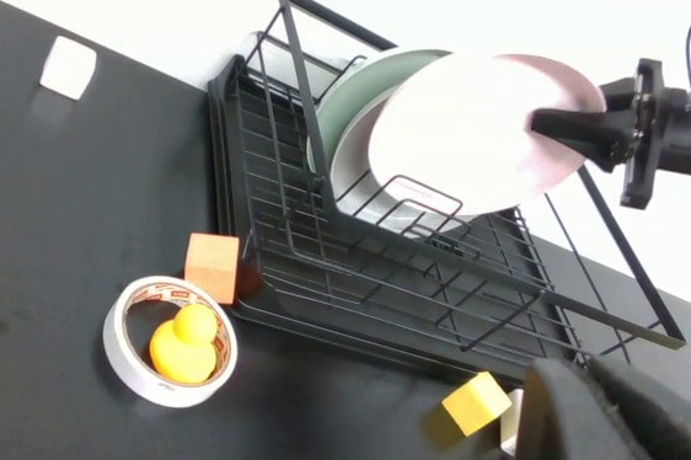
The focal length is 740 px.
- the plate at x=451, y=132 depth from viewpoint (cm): 65.0
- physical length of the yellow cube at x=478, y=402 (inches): 2.0
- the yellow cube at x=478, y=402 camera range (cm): 64.1
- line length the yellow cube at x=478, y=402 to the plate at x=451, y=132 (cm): 23.5
